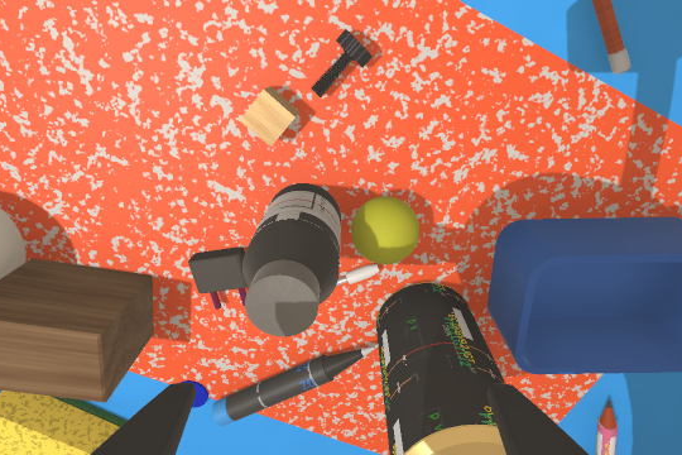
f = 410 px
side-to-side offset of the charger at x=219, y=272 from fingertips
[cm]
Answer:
7.9 cm to the left
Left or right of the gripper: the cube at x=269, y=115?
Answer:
left
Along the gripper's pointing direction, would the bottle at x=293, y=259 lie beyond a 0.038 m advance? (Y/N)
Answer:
Y
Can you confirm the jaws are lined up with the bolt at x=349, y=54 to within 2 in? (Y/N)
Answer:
N
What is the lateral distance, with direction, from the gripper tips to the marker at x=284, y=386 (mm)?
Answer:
43 mm to the left
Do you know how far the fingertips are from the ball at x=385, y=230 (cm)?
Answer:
roughly 10.9 cm
